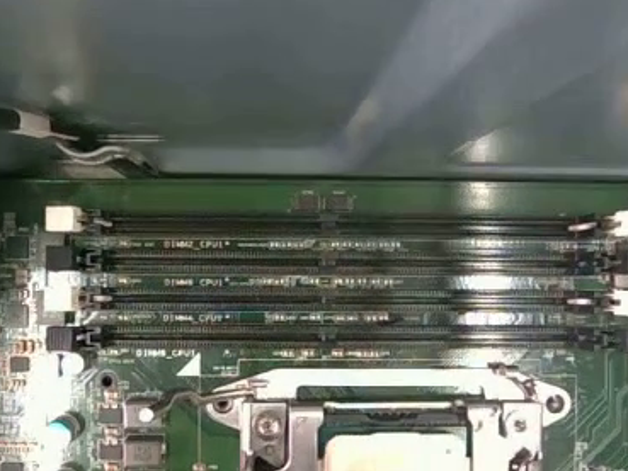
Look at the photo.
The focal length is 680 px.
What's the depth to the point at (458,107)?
135 millimeters.
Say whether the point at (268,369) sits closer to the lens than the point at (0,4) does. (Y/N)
N.
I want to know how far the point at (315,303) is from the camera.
190 millimeters.
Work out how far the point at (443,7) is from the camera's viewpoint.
91 millimeters.
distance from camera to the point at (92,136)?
162 millimeters.
